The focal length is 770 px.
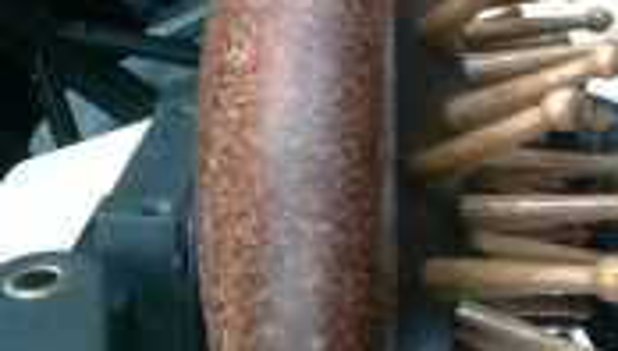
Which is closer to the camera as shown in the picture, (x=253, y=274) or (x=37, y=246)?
(x=253, y=274)

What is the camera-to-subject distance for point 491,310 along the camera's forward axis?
81mm

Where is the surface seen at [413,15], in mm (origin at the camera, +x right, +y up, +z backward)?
(11, 17, -83)

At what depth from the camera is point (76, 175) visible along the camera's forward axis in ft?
1.953

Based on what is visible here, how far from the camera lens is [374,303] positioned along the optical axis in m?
0.061

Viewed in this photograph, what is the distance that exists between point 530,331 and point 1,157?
65.82 inches

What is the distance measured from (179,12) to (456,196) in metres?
1.777

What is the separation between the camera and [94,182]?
575 mm

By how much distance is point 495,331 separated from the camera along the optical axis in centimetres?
8.0

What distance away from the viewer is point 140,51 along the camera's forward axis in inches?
61.29

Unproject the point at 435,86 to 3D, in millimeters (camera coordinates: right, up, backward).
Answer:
(14, 10, -83)

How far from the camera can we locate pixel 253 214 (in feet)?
0.199

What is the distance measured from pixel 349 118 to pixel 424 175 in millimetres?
20

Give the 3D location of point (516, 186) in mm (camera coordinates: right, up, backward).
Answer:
(23, -1, -85)

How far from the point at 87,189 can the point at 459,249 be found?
527 millimetres

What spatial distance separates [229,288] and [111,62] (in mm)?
1659

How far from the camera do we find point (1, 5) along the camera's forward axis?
1.456m

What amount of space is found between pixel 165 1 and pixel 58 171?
124.4 centimetres

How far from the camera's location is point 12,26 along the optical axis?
4.860 ft

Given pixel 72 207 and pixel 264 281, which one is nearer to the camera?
pixel 264 281

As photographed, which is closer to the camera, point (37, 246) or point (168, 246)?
point (168, 246)
